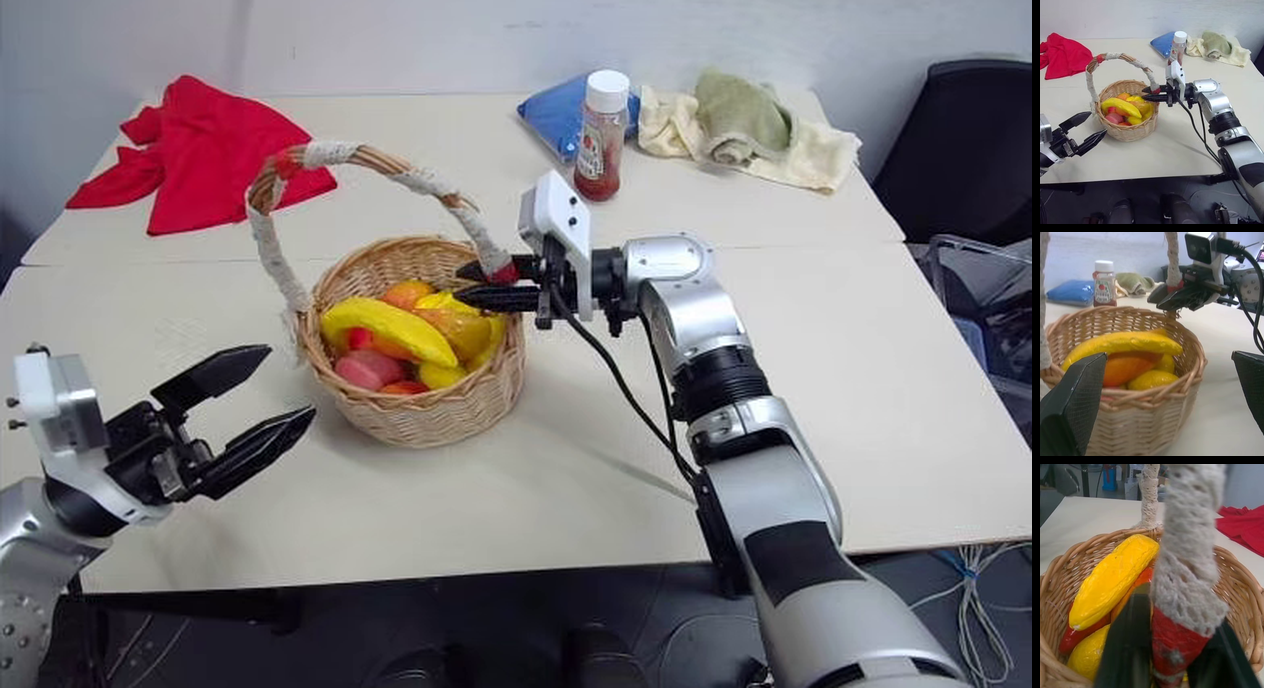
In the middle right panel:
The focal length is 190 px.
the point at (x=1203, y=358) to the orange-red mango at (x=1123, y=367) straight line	3.8 inches
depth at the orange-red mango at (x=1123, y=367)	9.1 inches
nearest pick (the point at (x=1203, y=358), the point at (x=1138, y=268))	The point at (x=1203, y=358)
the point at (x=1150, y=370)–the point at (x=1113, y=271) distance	14.6 inches
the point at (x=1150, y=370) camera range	9.8 inches
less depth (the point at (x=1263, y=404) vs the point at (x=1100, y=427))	The point at (x=1263, y=404)
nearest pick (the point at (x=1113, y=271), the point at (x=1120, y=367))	The point at (x=1120, y=367)
